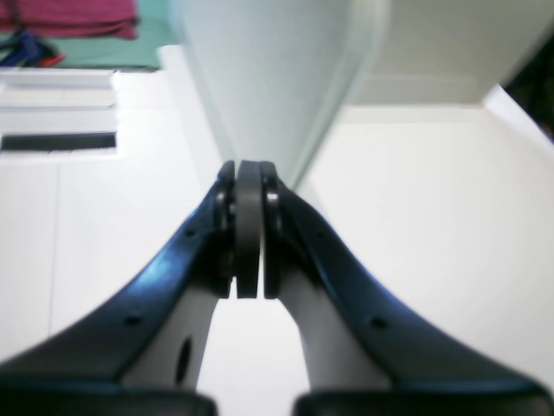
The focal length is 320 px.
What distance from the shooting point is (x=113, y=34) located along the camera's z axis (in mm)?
801

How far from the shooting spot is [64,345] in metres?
0.049

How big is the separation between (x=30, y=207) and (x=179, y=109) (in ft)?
1.212

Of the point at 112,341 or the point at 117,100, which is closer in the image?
the point at 112,341

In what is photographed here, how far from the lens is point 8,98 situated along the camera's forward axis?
61.3 centimetres

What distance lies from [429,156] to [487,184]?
15.5 centimetres

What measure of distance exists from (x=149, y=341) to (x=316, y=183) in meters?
0.637

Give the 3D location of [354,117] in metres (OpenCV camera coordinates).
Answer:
(0.194, -0.228, 0.816)

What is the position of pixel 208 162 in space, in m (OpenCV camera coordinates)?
(-0.148, -0.098, 0.665)

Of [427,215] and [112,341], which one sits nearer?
[112,341]

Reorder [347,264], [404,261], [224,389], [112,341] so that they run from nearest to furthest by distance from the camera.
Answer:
[112,341] < [347,264] < [224,389] < [404,261]

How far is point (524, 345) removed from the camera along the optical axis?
605mm

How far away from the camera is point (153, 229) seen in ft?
1.812

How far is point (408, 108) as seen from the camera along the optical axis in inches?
34.86

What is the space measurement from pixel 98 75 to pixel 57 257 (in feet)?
1.501

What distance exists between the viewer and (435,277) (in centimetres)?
63.0

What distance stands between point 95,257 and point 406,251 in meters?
0.570

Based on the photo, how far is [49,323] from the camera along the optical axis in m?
0.431

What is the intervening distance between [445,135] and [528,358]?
1.762 ft

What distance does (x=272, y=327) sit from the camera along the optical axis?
52.1 centimetres

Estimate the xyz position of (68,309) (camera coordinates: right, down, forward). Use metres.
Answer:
(-0.311, 0.152, 0.448)

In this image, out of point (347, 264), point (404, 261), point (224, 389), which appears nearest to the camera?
point (347, 264)
